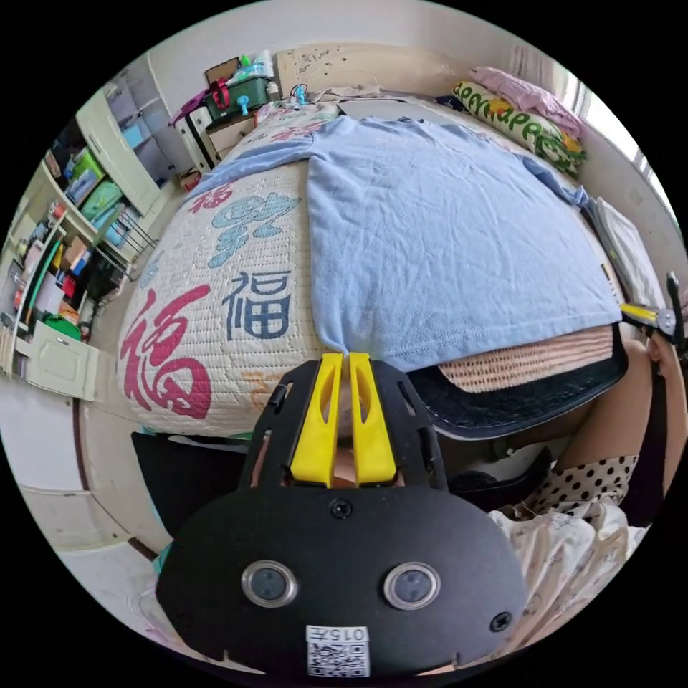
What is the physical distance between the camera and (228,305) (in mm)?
332

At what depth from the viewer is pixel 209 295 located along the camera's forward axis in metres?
0.344

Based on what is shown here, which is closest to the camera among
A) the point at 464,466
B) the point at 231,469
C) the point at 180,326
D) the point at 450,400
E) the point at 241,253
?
the point at 450,400

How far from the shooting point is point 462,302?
28.6cm

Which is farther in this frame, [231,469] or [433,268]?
[231,469]

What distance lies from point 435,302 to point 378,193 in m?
0.311

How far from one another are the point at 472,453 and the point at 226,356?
127.6 cm

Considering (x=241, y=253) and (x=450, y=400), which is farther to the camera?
(x=241, y=253)

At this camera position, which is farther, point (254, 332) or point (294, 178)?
point (294, 178)

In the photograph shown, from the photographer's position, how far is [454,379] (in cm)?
28.0

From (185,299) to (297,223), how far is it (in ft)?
0.984

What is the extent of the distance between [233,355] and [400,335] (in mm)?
274

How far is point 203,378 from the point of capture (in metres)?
0.311

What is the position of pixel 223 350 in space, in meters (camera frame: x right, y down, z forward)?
(-0.213, 0.000, 0.314)

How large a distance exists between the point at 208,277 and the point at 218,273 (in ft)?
0.092

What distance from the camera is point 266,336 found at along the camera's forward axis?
0.318m

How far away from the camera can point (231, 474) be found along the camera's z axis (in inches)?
17.57

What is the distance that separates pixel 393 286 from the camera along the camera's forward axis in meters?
0.302

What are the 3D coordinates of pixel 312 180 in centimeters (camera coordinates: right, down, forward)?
(-9.1, -46.7, 43.4)

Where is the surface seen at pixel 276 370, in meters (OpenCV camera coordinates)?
(-0.113, 0.034, 0.316)

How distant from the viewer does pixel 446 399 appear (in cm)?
27.0

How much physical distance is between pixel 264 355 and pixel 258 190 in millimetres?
558

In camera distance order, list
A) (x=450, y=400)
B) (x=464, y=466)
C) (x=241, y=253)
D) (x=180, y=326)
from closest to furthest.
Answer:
(x=450, y=400)
(x=180, y=326)
(x=241, y=253)
(x=464, y=466)
